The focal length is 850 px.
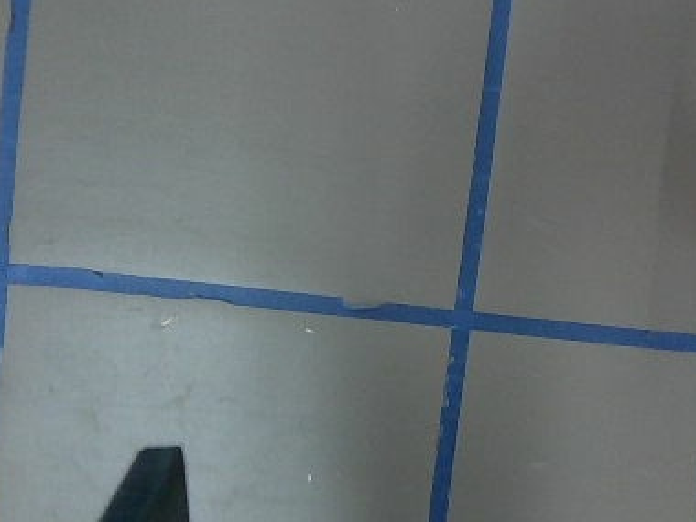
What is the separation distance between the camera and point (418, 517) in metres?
0.454

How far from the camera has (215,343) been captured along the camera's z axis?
44.7 cm

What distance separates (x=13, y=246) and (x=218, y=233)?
0.105 metres

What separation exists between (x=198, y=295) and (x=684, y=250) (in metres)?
0.260

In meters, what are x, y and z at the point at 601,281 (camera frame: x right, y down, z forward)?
(0.136, 0.011, 0.451)

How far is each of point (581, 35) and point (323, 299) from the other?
0.639 feet

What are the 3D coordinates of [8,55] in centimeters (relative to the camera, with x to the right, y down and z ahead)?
(-17.2, -10.4, 43.6)

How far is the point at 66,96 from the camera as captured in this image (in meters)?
0.438

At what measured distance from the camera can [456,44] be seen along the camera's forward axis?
0.443 meters

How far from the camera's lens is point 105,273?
44.3 cm

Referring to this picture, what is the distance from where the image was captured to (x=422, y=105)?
444mm

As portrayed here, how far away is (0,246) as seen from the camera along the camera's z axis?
44.1 centimetres

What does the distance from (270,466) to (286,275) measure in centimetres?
10.1

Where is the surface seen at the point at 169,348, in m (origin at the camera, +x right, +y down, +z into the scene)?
(-0.093, 0.046, 0.446)

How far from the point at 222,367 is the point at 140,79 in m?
0.154

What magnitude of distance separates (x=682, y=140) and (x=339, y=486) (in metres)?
0.260

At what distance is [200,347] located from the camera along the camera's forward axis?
1.465 feet

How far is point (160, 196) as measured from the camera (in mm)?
442
